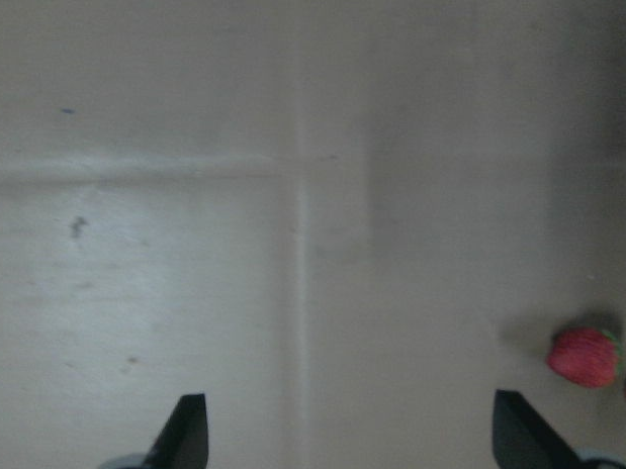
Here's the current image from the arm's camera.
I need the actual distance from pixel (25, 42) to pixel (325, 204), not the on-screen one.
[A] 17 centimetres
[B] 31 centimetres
A
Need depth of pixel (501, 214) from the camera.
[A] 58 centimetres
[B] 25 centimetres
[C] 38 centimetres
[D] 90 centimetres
B
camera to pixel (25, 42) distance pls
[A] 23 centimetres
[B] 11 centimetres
A
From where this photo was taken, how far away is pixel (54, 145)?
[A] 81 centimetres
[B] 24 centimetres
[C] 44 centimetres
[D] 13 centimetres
B
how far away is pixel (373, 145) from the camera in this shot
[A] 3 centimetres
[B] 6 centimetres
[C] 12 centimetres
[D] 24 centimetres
D
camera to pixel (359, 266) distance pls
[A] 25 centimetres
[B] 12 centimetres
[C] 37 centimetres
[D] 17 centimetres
A
